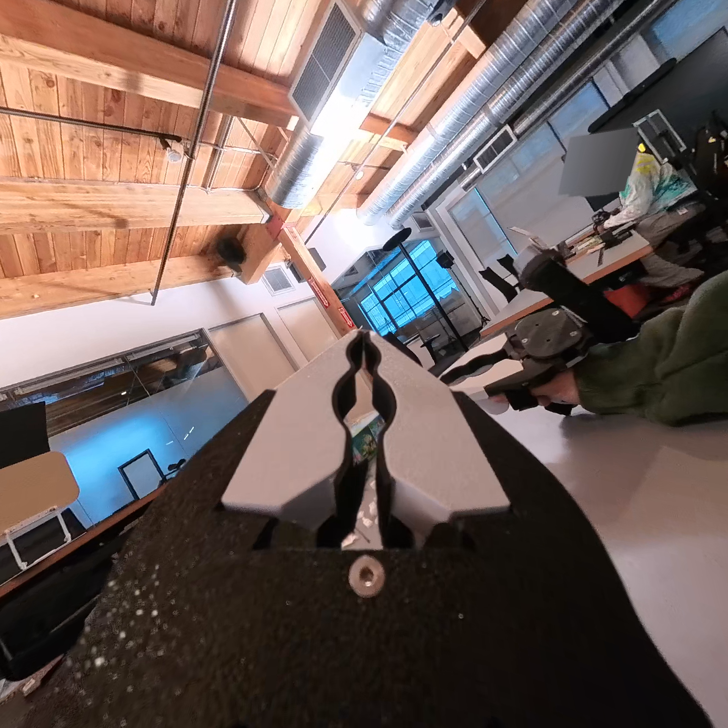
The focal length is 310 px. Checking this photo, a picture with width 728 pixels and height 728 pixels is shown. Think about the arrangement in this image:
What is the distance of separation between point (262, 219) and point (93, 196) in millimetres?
1647

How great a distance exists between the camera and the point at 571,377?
0.973 feet

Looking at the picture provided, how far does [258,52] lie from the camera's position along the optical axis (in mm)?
2490

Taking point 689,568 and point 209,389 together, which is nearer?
point 689,568

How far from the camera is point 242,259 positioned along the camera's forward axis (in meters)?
4.499

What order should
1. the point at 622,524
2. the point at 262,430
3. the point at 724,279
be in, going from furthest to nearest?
the point at 724,279 > the point at 622,524 > the point at 262,430

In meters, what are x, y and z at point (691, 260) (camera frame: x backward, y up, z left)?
(-2.333, 0.792, -2.498)

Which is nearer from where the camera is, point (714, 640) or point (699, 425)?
point (714, 640)

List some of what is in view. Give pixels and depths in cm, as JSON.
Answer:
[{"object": "person", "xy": [645, 189], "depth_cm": 199.1}, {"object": "colourful box", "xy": [364, 437], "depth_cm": 64.1}]

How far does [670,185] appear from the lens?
2.033 meters

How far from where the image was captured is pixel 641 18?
374.9cm

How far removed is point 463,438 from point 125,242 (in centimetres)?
454.6

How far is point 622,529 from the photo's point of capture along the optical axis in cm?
19.3

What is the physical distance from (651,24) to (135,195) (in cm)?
659.5

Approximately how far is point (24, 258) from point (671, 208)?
5401mm

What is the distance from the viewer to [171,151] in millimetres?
2588

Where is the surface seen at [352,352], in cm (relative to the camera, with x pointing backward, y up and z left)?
(-11.7, 0.5, 0.5)

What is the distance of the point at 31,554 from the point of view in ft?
5.770
